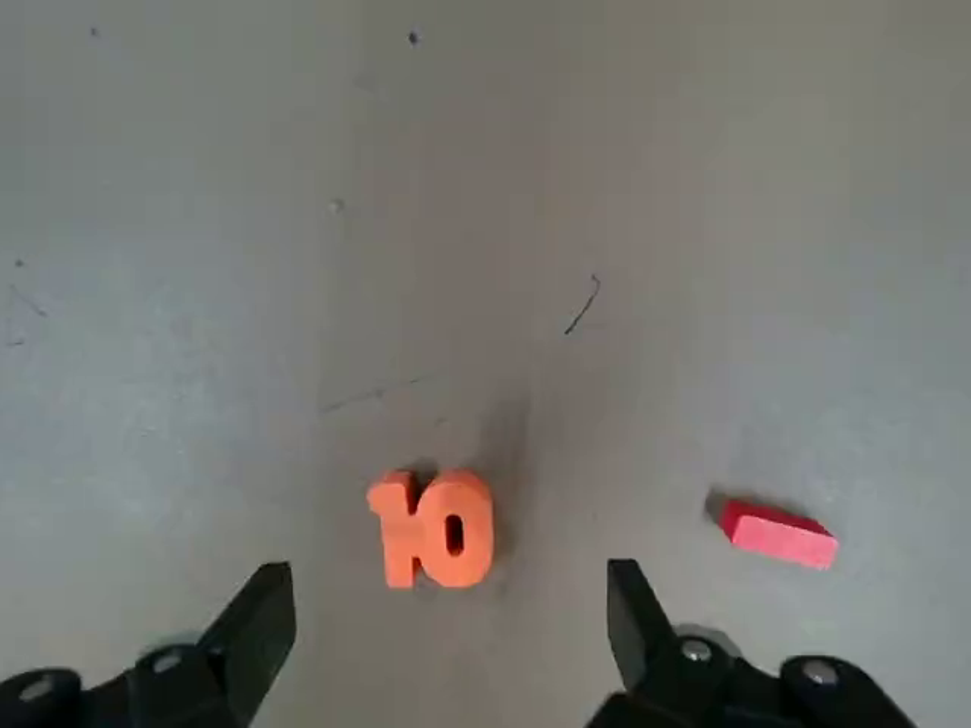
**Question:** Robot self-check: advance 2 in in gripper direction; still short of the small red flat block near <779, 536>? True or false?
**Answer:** false

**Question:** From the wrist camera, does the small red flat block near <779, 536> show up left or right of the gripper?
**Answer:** right

